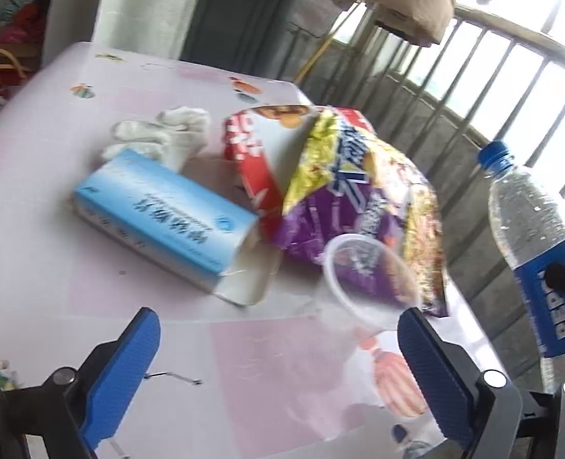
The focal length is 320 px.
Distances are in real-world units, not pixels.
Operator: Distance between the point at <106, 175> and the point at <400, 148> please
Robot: 122.0 cm
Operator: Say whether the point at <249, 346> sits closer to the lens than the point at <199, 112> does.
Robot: yep
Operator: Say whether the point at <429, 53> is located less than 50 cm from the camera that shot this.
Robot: nope
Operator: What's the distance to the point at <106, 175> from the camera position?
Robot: 21.7 cm
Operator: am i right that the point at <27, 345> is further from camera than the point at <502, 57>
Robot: nope
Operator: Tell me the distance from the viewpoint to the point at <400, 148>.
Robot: 121.9 cm
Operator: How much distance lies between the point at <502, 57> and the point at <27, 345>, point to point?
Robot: 121.0 cm
